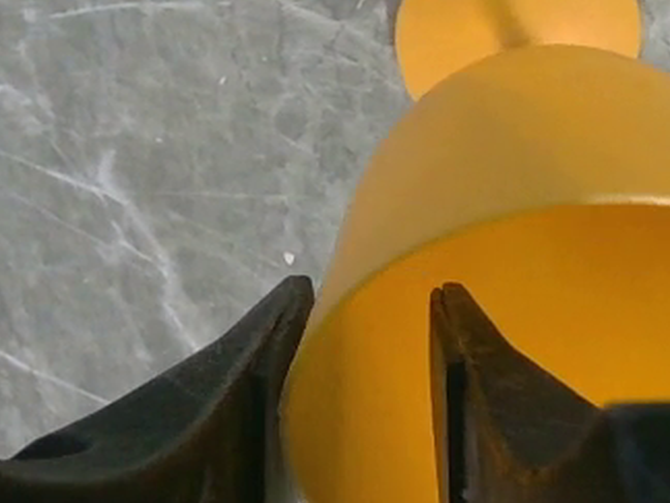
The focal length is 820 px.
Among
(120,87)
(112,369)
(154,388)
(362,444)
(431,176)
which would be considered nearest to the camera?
(154,388)

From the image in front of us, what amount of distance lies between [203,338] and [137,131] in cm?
9.9

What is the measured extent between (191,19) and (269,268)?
0.334ft

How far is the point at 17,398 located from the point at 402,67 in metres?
0.265

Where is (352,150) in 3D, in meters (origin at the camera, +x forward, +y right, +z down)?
(0.284, 0.006, -0.036)

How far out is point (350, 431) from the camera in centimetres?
13.9

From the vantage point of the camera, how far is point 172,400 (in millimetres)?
90

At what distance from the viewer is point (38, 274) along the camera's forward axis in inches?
14.01

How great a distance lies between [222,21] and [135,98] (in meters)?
0.047

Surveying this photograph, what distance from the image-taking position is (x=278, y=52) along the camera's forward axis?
0.269 meters

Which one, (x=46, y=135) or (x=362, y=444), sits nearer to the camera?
(x=362, y=444)

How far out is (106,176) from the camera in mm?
317

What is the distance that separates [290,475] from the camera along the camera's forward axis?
0.117m

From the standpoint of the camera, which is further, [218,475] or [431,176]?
[431,176]

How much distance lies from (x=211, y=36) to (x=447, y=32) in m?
0.080

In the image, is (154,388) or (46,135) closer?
(154,388)

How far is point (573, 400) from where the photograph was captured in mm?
90

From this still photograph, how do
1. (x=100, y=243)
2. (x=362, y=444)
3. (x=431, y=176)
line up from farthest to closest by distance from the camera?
(x=100, y=243) → (x=362, y=444) → (x=431, y=176)

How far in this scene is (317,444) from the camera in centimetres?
12.7

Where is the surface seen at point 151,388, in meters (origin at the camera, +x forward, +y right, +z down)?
(0.095, -0.020, 0.015)

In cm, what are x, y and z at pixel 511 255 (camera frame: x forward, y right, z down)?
(17.7, 3.9, 0.1)

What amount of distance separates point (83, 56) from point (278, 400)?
0.723ft

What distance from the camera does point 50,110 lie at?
1.000ft
